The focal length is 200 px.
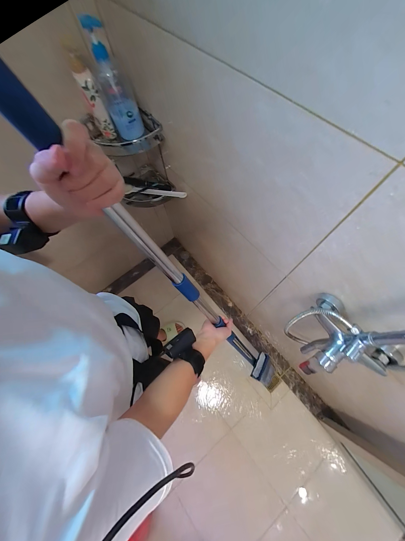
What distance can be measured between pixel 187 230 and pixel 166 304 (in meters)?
0.479

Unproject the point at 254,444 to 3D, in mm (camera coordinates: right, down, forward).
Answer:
(270, 912, 1045)

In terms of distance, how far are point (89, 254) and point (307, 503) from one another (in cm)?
163.8

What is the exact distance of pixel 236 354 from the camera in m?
1.188

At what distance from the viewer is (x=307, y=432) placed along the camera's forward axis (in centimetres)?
103.4

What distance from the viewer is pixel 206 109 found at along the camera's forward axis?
492mm

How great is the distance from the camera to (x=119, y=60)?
488 mm

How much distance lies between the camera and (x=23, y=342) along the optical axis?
0.671 feet

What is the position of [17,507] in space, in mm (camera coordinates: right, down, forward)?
(-123, 157, 133)

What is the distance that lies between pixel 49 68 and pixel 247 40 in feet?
1.597

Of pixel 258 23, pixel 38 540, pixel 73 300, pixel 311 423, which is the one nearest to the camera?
pixel 38 540

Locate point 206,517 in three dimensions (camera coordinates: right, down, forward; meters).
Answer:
(0.022, 1.193, 0.965)

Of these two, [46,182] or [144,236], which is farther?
[144,236]

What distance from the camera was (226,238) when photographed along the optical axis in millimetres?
883

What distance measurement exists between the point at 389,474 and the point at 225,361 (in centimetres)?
78.4

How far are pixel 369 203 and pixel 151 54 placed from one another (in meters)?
0.544

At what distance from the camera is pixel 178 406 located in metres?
0.345

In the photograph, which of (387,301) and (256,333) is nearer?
(387,301)

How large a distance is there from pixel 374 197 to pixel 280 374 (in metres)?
1.140

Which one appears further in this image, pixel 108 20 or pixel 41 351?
pixel 108 20

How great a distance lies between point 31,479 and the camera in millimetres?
144

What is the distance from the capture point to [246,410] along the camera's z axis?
1.093m

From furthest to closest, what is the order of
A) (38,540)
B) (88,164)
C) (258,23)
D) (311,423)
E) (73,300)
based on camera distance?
1. (311,423)
2. (258,23)
3. (73,300)
4. (88,164)
5. (38,540)
